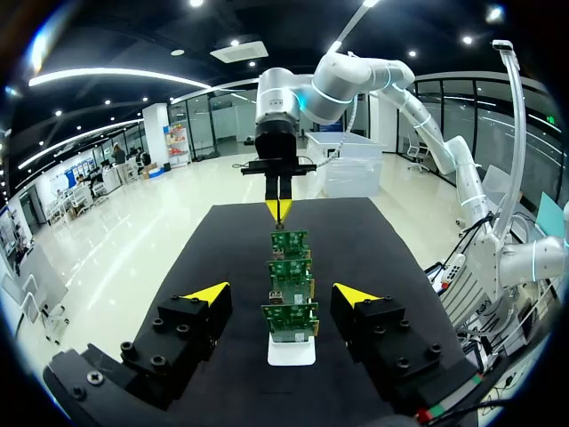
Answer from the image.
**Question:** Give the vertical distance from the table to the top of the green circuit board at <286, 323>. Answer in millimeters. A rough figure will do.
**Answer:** 142 millimeters

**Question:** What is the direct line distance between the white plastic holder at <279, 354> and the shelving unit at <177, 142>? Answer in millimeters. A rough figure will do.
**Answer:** 6408 millimeters

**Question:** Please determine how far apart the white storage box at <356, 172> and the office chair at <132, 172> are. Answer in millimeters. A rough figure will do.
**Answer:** 6824 millimeters

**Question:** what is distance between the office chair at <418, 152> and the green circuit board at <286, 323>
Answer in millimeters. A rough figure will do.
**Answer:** 5097 millimeters

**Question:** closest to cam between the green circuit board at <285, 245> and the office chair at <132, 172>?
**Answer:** The green circuit board

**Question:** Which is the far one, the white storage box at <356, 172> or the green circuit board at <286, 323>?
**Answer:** The white storage box

